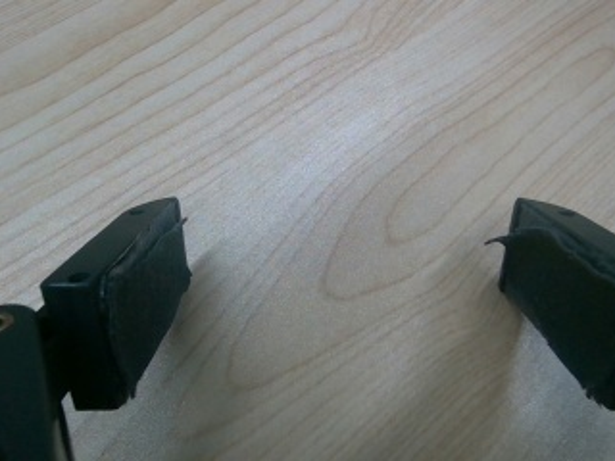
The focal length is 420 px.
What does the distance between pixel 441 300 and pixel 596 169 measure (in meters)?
0.063

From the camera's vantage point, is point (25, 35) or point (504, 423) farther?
point (25, 35)

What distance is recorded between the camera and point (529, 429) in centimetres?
8.9

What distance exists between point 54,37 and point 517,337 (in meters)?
0.166

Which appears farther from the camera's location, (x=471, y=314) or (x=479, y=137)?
(x=479, y=137)

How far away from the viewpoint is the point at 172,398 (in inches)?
3.63

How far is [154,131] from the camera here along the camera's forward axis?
0.403 feet

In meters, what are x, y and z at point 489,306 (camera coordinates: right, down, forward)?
(0.044, 0.019, 0.101)

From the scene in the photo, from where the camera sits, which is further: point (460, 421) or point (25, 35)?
point (25, 35)

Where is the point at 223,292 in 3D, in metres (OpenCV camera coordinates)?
(-0.020, 0.015, 0.102)

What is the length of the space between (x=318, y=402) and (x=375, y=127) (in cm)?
7.8

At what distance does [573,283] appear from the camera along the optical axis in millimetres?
73

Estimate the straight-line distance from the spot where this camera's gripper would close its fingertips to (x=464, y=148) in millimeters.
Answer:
44

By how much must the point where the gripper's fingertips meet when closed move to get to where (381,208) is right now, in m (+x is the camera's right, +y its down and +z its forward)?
(0.008, -0.008, 0.001)

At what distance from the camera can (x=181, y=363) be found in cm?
9.5

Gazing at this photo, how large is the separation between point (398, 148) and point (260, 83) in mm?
48

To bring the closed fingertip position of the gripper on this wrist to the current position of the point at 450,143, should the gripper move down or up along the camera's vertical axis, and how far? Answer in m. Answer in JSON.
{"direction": "up", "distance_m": 0.028}

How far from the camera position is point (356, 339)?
9.7cm

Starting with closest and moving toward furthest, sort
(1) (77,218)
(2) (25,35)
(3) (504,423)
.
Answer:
(3) (504,423), (1) (77,218), (2) (25,35)

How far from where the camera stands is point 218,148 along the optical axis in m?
0.120

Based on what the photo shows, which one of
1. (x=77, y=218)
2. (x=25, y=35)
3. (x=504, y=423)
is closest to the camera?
(x=504, y=423)

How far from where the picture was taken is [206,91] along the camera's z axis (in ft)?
0.424

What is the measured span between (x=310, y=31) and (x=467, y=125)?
0.061 meters

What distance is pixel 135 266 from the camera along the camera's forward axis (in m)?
0.067

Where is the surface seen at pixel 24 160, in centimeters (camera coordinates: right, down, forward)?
(-8.0, -2.0, 11.8)

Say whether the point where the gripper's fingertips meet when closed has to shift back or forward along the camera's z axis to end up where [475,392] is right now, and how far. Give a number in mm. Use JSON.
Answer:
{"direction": "back", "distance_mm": 19}
